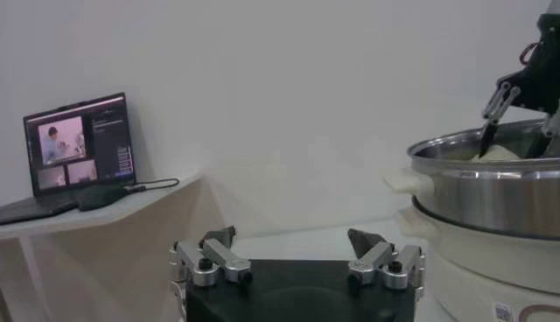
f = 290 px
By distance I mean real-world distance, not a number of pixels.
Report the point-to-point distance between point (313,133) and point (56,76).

Estimated: 79.8 cm.

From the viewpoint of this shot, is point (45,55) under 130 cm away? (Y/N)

Y

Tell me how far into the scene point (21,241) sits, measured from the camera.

About 92.4 cm from the camera.

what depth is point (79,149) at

Estimated at 83.5 cm.

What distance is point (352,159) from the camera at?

I'd estimate 73.3 cm.

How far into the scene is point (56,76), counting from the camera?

About 86.8 cm from the camera.

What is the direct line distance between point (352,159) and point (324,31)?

About 32.5 cm apart.

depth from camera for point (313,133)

Roughly 74.3 cm.

